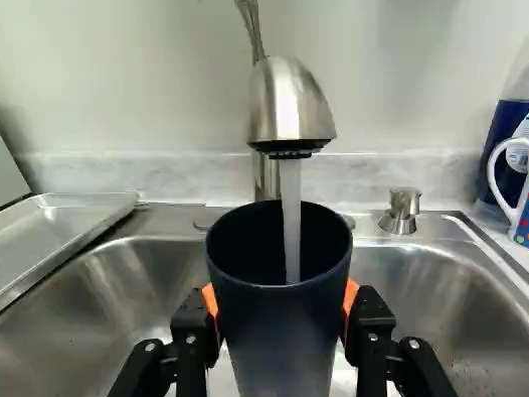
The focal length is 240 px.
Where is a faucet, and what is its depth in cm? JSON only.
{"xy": [398, 220], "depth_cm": 35.5}
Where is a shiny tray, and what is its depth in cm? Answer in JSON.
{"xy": [7, 250], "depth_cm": 35.3}
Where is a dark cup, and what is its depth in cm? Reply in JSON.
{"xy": [281, 327], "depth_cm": 10.4}
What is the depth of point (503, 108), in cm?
30.3
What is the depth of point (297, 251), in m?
0.136
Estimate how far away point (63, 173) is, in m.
0.472
